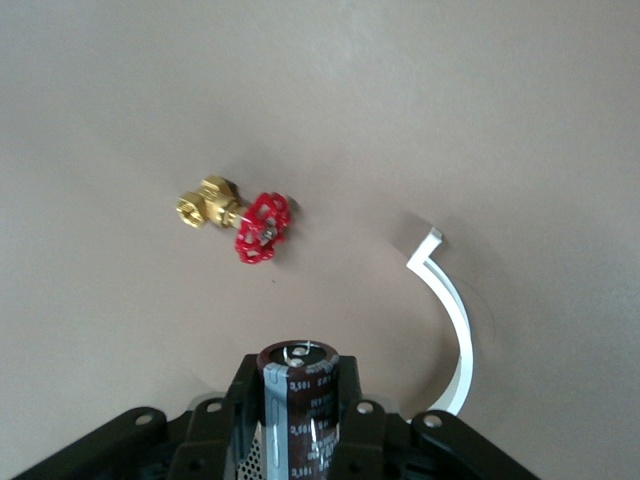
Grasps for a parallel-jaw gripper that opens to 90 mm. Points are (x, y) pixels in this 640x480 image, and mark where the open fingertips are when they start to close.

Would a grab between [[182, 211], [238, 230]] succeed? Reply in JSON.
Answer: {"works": false, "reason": "misses"}

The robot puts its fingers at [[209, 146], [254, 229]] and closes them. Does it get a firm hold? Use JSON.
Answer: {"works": false, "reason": "finger_hits_object"}

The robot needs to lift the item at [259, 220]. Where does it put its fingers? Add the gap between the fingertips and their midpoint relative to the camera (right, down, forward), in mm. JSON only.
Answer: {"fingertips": [[263, 268], [275, 181]], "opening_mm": 63, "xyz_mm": [-38, -13, 271]}

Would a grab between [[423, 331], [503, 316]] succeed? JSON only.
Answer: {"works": true}

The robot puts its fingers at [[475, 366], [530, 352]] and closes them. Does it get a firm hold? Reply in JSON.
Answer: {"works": false, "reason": "finger_hits_object"}

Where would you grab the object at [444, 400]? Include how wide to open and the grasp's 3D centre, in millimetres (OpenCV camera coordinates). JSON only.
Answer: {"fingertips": [[433, 321], [486, 315]], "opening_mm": 34, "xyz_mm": [92, 50, 261]}

